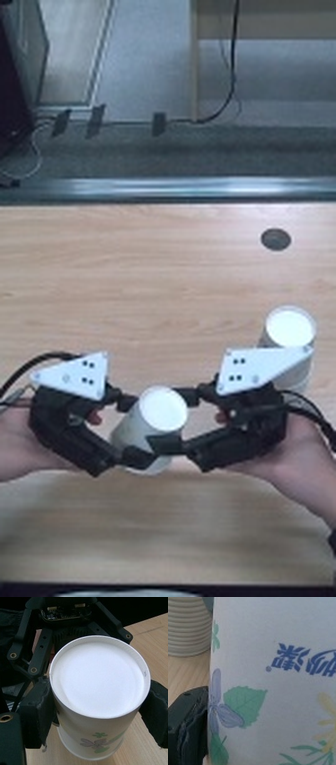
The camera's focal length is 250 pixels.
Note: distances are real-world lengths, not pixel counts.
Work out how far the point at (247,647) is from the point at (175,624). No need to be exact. 7 inches
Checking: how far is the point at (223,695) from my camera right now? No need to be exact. 3 inches
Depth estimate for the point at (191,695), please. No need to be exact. 4 inches
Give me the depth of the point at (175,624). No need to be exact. 9 inches
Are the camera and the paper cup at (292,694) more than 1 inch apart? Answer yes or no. yes
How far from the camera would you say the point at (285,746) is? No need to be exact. 3 inches
